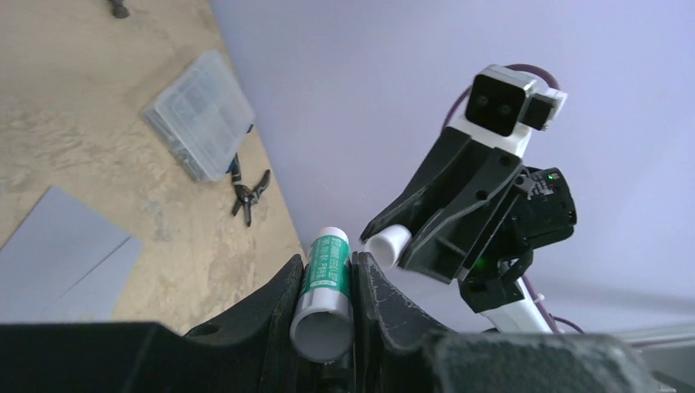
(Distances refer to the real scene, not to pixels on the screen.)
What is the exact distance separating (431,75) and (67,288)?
0.642m

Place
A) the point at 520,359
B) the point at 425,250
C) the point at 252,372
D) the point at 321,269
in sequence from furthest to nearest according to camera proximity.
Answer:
the point at 425,250, the point at 321,269, the point at 252,372, the point at 520,359

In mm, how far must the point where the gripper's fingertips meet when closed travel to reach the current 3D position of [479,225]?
135

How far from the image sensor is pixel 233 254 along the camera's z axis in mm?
580

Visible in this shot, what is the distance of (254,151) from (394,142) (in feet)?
0.955

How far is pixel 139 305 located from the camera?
0.394 m

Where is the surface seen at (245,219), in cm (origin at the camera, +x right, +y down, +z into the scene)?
(-19.4, 3.6, 63.4)

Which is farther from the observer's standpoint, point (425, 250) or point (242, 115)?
point (242, 115)

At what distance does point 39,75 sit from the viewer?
0.350 metres

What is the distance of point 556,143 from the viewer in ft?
2.215

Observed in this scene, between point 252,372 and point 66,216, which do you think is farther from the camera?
point 66,216

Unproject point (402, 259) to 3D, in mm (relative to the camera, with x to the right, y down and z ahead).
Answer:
(28, 33, 197)

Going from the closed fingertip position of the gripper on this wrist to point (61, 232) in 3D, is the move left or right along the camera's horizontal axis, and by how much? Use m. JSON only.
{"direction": "left", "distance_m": 0.272}

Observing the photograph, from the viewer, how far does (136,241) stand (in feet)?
1.339

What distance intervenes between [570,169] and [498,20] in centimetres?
31.7

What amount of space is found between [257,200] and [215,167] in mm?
172

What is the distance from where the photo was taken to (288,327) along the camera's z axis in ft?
0.313

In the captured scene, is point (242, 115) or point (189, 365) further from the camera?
point (242, 115)

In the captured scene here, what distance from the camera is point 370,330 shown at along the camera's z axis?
0.260 ft

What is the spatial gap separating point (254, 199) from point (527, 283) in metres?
0.474

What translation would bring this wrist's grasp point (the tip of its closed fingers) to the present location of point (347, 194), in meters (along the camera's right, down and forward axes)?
(-0.004, -0.036, 0.651)

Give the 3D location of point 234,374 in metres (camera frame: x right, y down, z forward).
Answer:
(-0.017, 0.026, 0.051)

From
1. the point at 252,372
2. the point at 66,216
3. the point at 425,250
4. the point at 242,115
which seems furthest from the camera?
the point at 242,115

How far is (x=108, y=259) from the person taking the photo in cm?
37.1

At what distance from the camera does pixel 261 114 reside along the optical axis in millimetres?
774

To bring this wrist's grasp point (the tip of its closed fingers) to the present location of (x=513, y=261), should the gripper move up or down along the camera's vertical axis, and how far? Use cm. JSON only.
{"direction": "down", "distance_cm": 4.2}

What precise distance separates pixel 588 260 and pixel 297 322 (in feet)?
2.706
